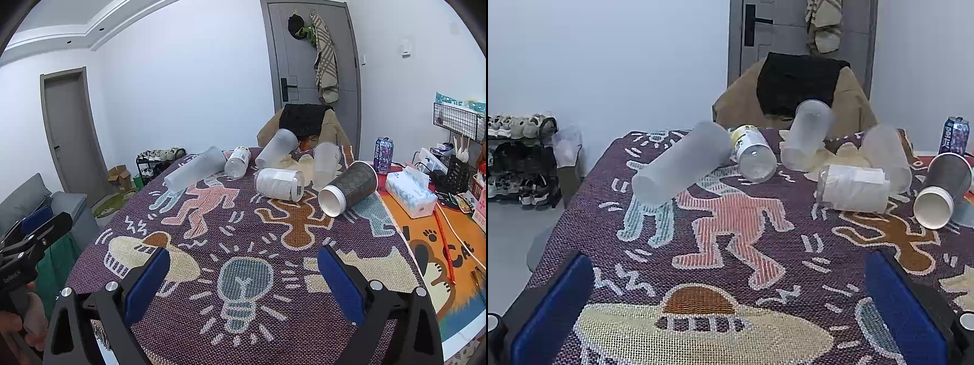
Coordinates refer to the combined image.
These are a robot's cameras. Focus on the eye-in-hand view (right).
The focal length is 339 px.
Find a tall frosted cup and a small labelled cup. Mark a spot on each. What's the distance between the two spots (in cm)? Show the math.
Tall frosted cup: at (681, 162), depth ≈ 51.7 cm
Small labelled cup: at (753, 151), depth ≈ 55.9 cm
Offset across the image ≈ 11.4 cm
Depth offset = 55.9 − 51.7 = 4.2 cm
Distance = √(offset across the image² + depth offset²) = √(11.4² + 4.2²) = 12.1 cm
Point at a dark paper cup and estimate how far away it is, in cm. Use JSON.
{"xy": [943, 187], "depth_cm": 41.4}
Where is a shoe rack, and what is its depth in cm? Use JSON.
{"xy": [514, 157], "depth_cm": 171.8}
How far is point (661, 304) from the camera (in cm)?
30.0
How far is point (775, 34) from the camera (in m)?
1.812
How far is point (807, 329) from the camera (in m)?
0.275
